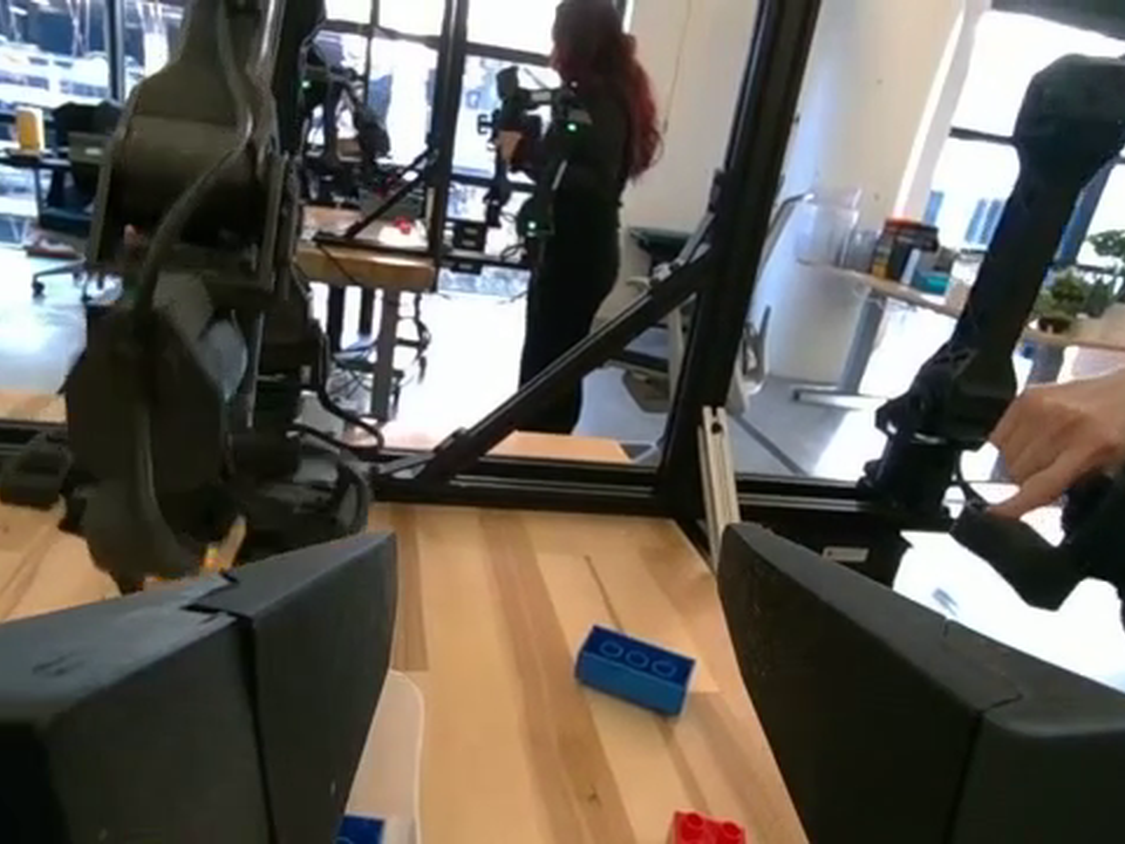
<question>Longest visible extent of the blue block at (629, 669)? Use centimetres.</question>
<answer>6.4 cm.</answer>
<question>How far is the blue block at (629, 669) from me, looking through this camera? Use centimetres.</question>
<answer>44.4 cm.</answer>
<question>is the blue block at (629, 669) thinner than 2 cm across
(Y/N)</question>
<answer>N.</answer>
